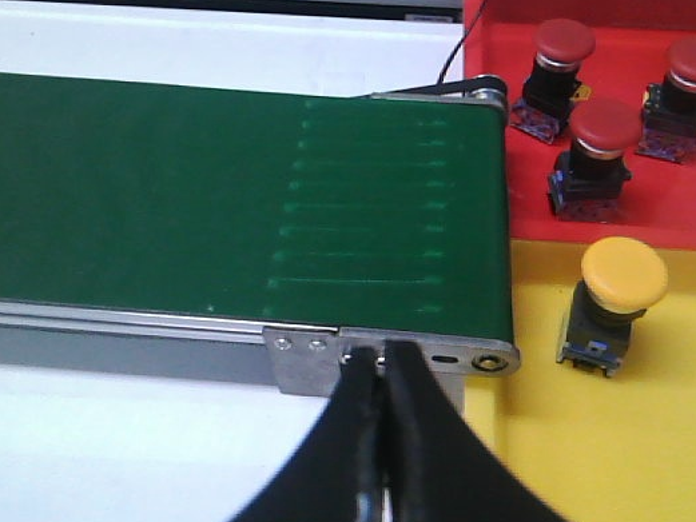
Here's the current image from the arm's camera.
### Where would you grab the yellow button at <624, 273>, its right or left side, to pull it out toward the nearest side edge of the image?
right

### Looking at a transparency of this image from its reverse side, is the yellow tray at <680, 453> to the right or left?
left

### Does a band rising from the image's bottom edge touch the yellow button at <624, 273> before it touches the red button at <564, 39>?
yes

